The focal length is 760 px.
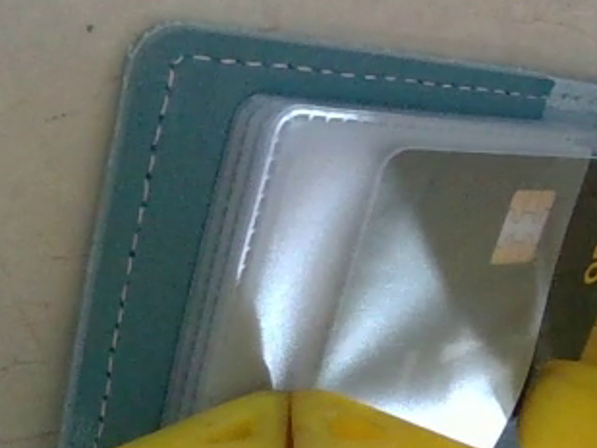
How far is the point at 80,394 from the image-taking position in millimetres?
87

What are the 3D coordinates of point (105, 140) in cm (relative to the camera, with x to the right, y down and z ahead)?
(-1.9, -0.8, 7.4)

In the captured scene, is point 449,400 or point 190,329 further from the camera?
point 449,400

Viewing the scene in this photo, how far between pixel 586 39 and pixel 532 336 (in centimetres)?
4.4

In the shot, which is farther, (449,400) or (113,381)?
(449,400)

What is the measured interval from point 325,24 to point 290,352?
3.9 centimetres

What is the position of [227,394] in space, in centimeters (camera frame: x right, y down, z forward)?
(-0.8, 2.0, 9.1)

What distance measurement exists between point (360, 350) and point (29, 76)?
0.054 metres

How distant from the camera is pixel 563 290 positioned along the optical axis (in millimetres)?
114

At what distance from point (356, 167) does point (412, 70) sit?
0.049 ft

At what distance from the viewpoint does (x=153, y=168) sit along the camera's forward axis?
76 mm

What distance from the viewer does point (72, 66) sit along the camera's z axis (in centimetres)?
6.9

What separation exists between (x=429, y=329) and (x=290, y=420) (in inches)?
1.12

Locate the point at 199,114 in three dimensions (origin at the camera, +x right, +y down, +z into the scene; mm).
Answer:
(-10, -11, 75)

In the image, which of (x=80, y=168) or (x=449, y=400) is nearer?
(x=80, y=168)

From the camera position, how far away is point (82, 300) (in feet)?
0.271

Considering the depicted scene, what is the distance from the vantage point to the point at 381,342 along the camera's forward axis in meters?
0.100

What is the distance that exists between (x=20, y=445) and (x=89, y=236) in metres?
0.027

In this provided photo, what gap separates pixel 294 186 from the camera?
81 millimetres

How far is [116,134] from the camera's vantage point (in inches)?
2.91

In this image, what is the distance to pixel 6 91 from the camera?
0.219ft
